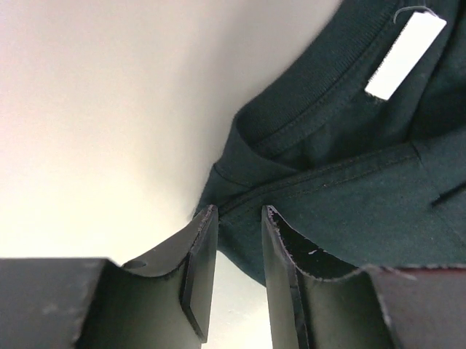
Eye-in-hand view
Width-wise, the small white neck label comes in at 0.012 m.
